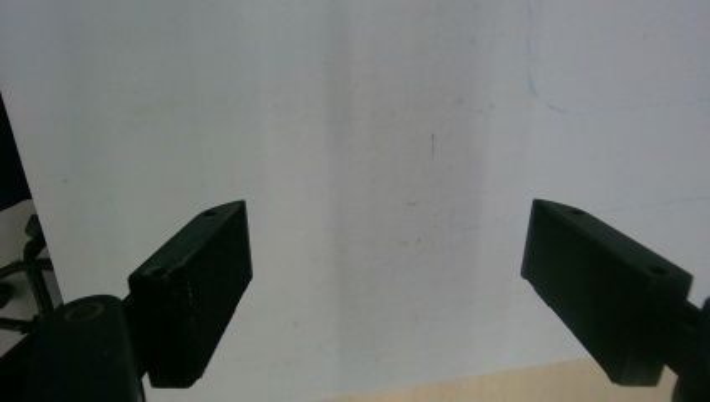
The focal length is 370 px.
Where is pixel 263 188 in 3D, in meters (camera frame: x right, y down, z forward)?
(-0.056, -0.007, 0.223)

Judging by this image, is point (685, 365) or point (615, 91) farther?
point (615, 91)

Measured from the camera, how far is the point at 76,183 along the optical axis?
0.685 ft

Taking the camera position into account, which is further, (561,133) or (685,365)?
(561,133)

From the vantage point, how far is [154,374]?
0.070 meters

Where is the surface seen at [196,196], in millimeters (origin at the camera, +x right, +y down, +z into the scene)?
(-95, -2, 220)

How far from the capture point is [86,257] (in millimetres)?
220

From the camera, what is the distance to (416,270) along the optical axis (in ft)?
0.822

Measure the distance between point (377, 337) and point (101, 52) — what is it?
0.243 m

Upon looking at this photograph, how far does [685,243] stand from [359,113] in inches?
10.62

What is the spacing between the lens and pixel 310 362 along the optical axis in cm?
25.7

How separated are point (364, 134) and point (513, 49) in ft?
0.346

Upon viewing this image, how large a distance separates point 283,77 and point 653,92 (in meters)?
0.243

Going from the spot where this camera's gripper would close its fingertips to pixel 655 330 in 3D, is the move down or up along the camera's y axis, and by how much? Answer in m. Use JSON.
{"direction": "down", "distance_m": 0.017}

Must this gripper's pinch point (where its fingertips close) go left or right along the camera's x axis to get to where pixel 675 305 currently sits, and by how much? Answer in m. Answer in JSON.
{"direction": "right", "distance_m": 0.047}

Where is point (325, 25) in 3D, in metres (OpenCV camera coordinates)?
(-0.016, -0.099, 0.205)

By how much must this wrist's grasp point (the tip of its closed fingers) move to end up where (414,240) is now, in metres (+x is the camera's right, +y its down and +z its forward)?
(0.032, 0.020, 0.133)

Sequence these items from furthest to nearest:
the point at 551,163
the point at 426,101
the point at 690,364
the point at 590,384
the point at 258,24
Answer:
1. the point at 590,384
2. the point at 551,163
3. the point at 426,101
4. the point at 258,24
5. the point at 690,364

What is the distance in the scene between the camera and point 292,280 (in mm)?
241

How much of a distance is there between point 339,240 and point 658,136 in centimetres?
23.2

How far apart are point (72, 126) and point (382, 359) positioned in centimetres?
24.5

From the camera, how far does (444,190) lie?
0.239 m

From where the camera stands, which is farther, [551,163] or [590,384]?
[590,384]

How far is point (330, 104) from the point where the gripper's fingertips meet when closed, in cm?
12.4

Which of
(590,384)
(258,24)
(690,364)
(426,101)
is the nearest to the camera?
(690,364)

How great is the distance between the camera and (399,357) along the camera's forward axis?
266 mm

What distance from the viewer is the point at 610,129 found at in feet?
0.802
